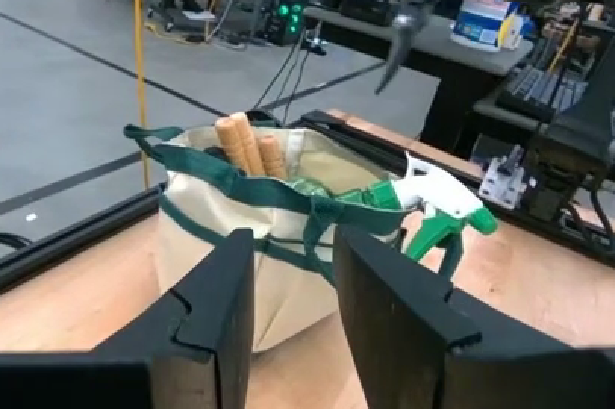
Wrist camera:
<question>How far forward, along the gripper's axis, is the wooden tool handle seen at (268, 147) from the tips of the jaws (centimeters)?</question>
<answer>Around 30.6 cm</answer>
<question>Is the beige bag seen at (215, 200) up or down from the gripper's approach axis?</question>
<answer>Down</answer>
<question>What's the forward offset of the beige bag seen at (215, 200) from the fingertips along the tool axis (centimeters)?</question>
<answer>Around 21.6 cm</answer>
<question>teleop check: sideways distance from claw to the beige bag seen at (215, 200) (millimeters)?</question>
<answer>31 mm left</answer>
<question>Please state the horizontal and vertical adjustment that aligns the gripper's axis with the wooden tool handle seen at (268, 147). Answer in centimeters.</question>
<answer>0.9 cm right / 8.2 cm down</answer>
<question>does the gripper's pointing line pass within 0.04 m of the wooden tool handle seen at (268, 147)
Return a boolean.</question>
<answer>False</answer>
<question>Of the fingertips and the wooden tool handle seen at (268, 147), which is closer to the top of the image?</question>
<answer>The wooden tool handle seen at (268, 147)</answer>
